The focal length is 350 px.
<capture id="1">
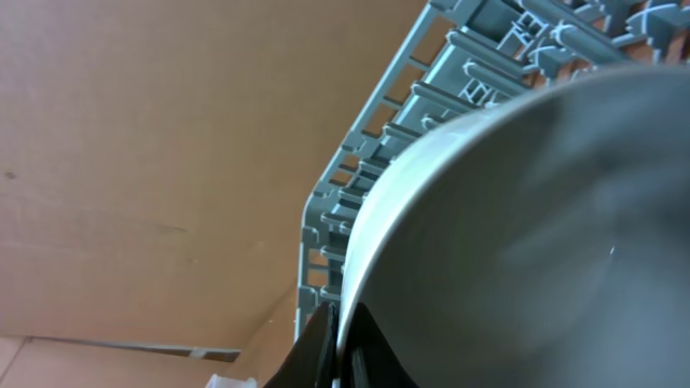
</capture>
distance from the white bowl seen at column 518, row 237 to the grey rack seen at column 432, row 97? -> 9.1 inches.
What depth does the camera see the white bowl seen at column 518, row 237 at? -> 5.1 inches.
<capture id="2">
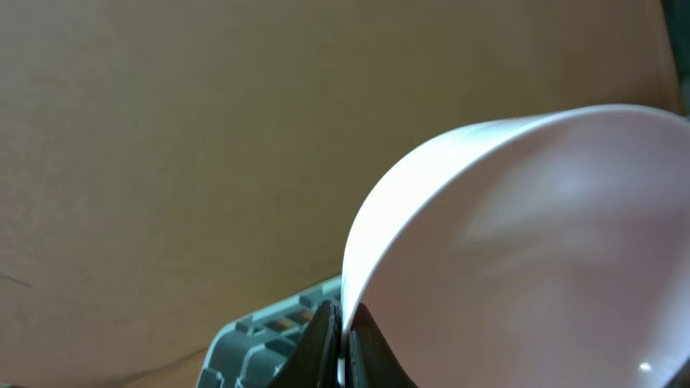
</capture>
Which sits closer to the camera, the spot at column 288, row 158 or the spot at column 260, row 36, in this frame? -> The spot at column 260, row 36.
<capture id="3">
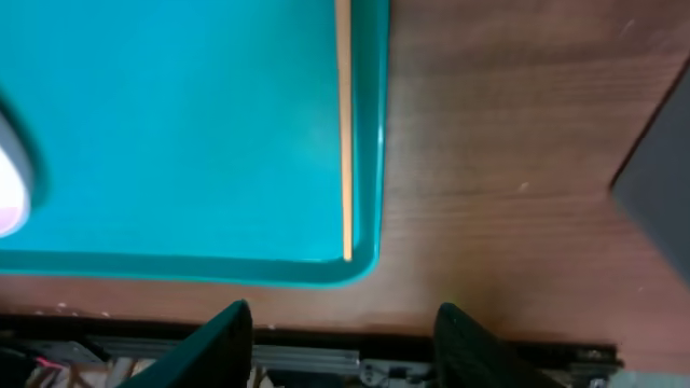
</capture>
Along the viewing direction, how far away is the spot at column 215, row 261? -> 11.2 inches.
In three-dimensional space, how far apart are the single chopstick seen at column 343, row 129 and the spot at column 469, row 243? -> 5.1 inches.
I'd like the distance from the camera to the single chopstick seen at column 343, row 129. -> 7.4 inches.
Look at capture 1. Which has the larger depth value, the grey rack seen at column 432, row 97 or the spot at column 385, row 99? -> The spot at column 385, row 99.
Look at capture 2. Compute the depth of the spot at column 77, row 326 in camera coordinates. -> 20.9 inches.
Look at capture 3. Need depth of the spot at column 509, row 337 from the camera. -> 13.4 inches.
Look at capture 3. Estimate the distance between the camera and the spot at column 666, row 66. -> 6.2 inches.
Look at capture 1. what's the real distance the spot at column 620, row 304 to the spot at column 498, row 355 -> 1.9 inches.
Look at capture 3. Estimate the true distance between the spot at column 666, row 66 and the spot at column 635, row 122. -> 1.1 inches.
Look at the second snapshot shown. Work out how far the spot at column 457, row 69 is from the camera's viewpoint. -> 9.4 inches.
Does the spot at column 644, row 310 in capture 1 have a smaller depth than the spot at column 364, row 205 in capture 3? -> Yes.
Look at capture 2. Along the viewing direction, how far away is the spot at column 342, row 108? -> 10.3 inches.
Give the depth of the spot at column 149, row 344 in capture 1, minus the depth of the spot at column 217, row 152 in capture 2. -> 30.5 inches.
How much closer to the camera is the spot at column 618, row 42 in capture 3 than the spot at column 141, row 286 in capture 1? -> 25.6 inches.
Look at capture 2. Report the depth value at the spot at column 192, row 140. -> 11.2 inches.
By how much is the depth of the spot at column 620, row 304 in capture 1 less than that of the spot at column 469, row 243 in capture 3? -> 4.8 inches.
